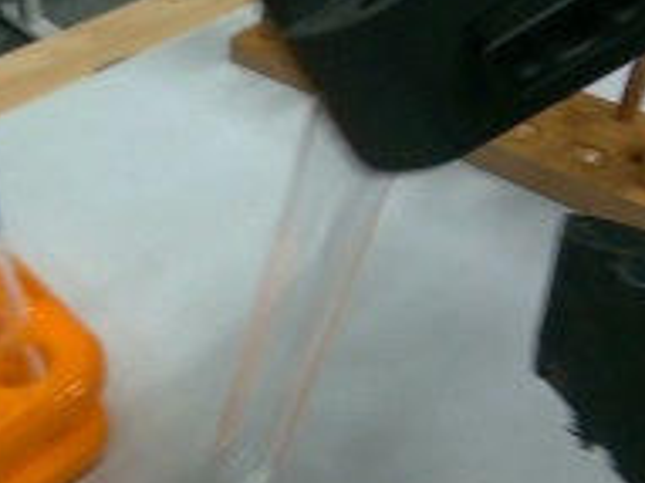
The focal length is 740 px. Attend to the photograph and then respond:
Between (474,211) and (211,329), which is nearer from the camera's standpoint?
(211,329)

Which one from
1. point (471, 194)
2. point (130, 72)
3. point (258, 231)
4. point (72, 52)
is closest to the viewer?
point (258, 231)

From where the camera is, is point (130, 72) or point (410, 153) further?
point (130, 72)

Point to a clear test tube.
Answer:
[302,312]

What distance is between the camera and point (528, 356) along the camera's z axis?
0.273 meters

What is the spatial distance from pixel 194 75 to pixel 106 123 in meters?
0.065

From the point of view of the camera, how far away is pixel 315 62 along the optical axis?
8.4 cm

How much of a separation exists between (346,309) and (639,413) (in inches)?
7.93

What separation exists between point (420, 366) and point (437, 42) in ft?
0.644

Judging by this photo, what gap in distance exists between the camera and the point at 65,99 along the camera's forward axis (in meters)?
0.383

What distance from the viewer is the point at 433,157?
0.092 meters

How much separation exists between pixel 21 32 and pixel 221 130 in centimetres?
159.6

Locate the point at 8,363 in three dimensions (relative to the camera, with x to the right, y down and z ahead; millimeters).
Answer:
(-87, 34, 192)

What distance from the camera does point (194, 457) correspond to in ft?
0.758

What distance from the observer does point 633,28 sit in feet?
0.278

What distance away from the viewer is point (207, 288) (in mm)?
286

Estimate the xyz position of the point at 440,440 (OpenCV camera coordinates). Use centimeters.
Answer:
(3.6, 6.3, 24.5)

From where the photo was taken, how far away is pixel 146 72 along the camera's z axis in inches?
16.09
